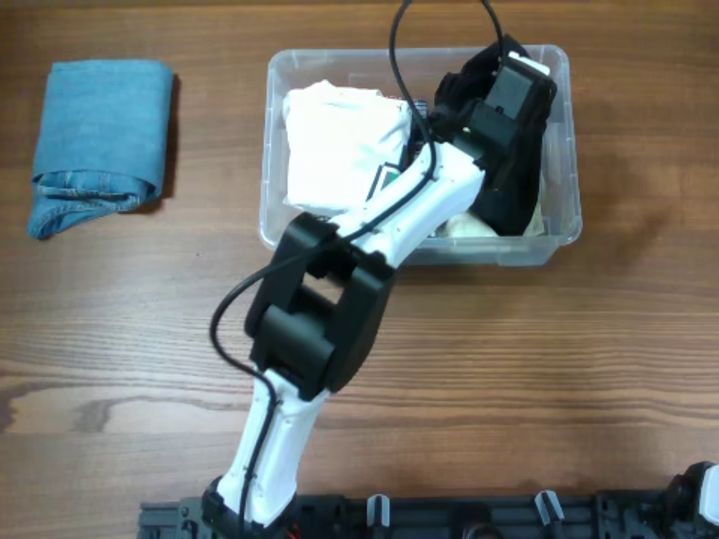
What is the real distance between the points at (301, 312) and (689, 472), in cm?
45.9
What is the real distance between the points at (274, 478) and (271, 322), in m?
0.179
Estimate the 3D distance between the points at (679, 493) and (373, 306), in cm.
40.9
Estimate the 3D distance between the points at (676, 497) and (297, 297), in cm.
44.5
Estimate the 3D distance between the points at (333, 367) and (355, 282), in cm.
7.3
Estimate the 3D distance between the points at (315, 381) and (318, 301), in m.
0.064
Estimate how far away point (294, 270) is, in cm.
52.7
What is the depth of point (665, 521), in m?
0.735
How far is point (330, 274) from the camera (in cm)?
56.5
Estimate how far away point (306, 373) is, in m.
0.545
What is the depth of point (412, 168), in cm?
61.5
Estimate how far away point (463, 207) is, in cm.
66.5
